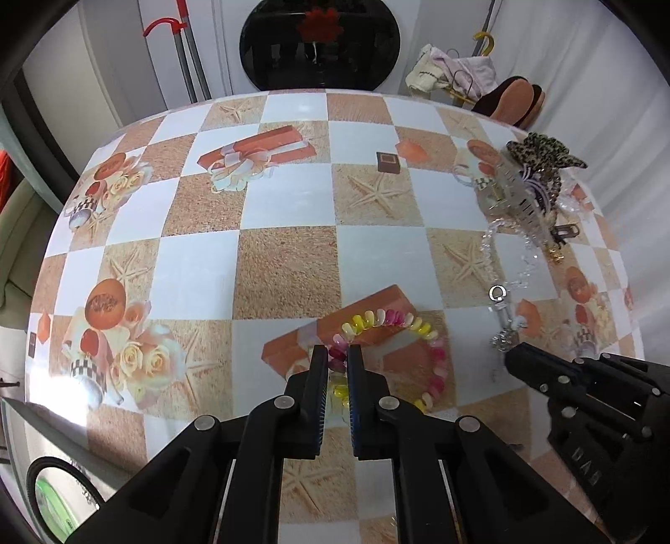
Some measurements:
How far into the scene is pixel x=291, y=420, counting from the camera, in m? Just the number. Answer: 0.073
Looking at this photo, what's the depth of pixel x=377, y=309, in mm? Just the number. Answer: 147
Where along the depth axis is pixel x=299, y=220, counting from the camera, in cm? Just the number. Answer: 17.3
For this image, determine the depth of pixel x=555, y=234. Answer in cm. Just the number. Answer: 19.6
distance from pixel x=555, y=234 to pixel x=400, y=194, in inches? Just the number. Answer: 7.0
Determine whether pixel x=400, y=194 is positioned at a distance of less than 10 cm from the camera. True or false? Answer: false
